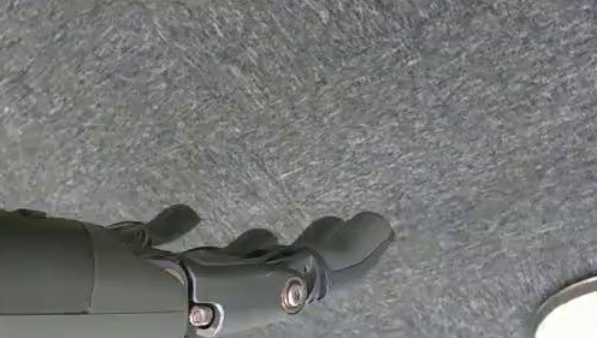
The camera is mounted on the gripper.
Operator: Can you estimate how far the surface at [326, 336] is from the surface at [544, 15] in cm?
Robot: 78.7 centimetres.
Operator: The surface at [5, 84] is less than 100 centimetres from camera, true? True or false?
Robot: True.
Operator: Estimate, in the real 3D scene, the distance from the surface at [488, 190] to the surface at [436, 158]. Give it in cm.
Robot: 10.4 centimetres.
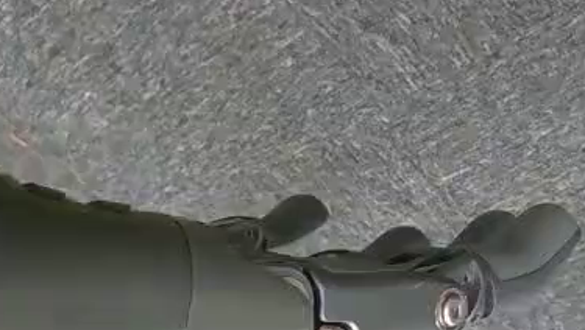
Operator: Can you estimate how far the surface at [208, 14] is from the surface at [432, 70] in cm?
Robot: 27.8 centimetres.
Operator: The surface at [443, 95] is less than 54 centimetres from camera, true? True or false?
Robot: False.
Operator: Estimate, in the real 3D scene, the distance from the surface at [443, 95] to the surface at [567, 86]. Give it in cm.
Robot: 14.3 centimetres.
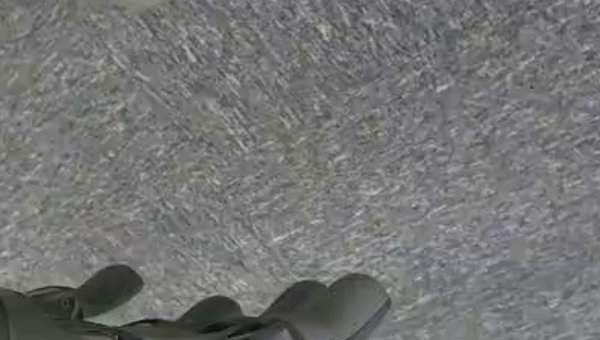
Operator: Can you estimate how far the surface at [54, 143] is from the surface at [599, 299] in cm?
Robot: 71.4 centimetres.
Operator: The surface at [521, 267] is less than 40 centimetres from camera, true? True or false?
Robot: False.
Operator: Estimate, in the real 3D scene, the distance from the surface at [204, 199] to the surface at [521, 267]. Give it in cm.
Robot: 40.3 centimetres.
